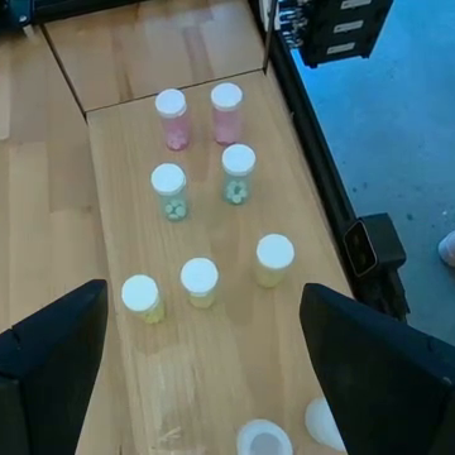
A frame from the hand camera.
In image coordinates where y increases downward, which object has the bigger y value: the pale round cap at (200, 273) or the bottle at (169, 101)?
the pale round cap
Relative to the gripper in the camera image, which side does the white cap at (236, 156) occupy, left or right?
right
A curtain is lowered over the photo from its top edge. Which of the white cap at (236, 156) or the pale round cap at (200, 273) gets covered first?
the white cap
